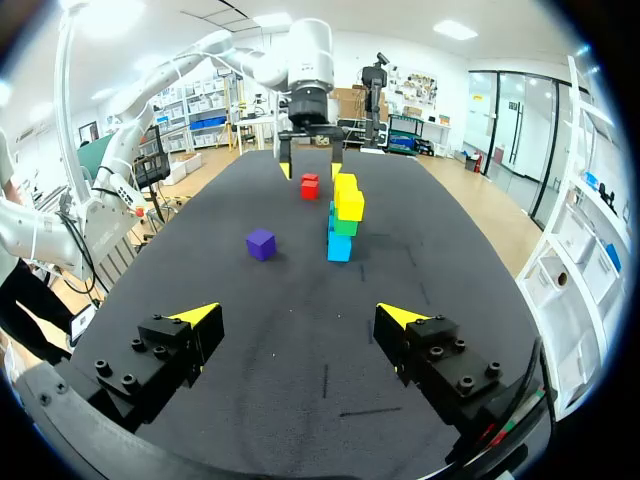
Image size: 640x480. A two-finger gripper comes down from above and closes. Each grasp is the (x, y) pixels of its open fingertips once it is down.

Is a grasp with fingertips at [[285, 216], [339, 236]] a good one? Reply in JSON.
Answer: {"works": false, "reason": "misses"}

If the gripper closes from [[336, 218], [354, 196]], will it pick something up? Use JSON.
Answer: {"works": false, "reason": "too_narrow"}

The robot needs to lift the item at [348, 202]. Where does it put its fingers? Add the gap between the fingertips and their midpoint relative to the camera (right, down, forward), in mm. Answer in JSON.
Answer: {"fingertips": [[326, 205], [366, 209]], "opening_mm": 57, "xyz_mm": [57, -37, 296]}

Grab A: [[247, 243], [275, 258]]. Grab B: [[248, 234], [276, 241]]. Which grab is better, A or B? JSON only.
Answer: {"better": "A", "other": "slips"}

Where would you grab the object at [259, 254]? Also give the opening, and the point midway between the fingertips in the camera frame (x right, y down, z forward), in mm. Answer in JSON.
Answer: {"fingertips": [[238, 253], [278, 238]], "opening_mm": 66, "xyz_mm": [-71, 19, 310]}

